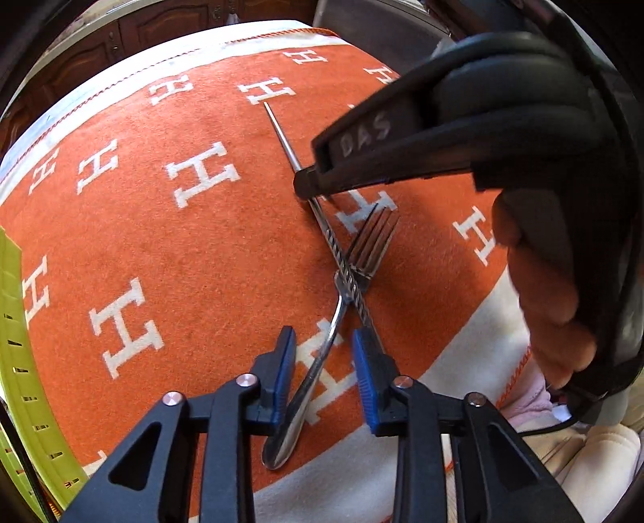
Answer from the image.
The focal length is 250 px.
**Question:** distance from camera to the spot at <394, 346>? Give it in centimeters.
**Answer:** Roughly 13.8 cm.

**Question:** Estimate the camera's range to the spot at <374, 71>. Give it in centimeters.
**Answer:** Looks like 24.7 cm.

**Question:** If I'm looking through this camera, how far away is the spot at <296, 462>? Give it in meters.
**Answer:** Somewhere near 0.106 m.

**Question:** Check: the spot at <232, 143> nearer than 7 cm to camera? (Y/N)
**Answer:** N

